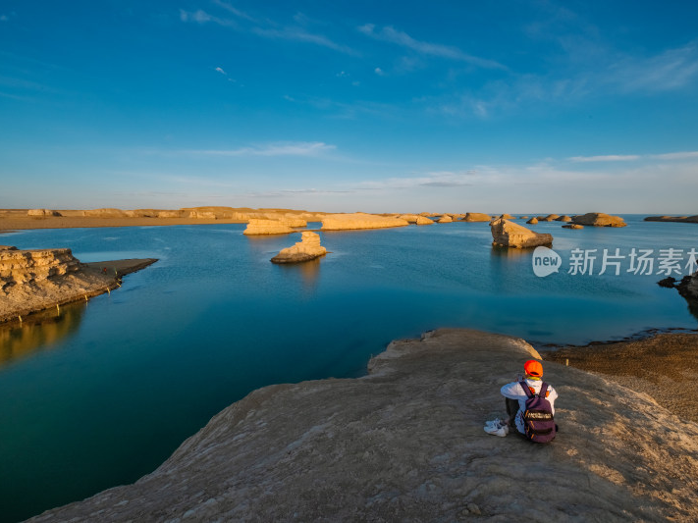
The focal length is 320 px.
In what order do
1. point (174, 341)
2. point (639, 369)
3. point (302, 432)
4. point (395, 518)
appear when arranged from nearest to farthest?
point (395, 518), point (302, 432), point (639, 369), point (174, 341)

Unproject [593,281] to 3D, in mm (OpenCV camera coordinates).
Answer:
(28804, 2425, 36743)

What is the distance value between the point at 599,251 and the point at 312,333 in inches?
2515

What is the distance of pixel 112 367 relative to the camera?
18149mm

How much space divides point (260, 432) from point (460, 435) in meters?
5.65

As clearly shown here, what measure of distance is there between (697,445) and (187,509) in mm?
10648

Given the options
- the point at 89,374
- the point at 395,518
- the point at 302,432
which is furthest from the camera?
the point at 89,374

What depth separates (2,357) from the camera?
19253 millimetres

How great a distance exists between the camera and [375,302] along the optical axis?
2988cm

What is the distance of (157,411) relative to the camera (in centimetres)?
1398

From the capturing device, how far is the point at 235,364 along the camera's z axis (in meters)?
18.2

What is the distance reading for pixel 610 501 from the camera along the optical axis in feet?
15.4

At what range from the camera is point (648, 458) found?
5983mm

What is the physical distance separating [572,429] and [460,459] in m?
2.62

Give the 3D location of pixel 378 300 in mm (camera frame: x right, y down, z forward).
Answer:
(2862, 3853, 30452)

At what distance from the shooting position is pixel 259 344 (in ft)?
68.7

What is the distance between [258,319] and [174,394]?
36.1ft

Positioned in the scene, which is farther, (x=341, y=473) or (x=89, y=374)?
(x=89, y=374)

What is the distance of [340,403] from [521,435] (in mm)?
5214

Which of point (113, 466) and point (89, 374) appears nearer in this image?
point (113, 466)

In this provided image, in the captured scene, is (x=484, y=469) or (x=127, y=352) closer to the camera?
(x=484, y=469)

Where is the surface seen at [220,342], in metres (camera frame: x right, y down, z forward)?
(-8.45, 5.44, 21.27)

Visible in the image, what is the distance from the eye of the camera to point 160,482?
24.8 ft
